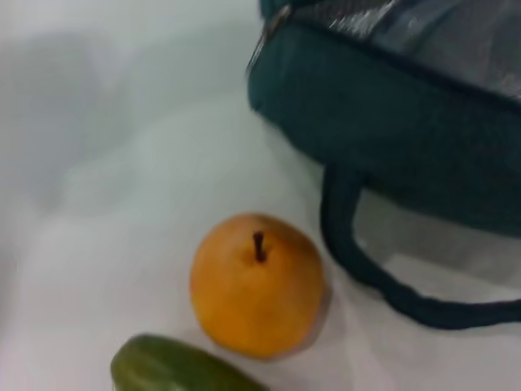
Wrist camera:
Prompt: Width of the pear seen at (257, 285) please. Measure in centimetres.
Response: The pear seen at (257, 285): about 7.2 centimetres.

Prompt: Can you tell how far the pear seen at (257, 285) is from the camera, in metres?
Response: It's 0.284 metres away.

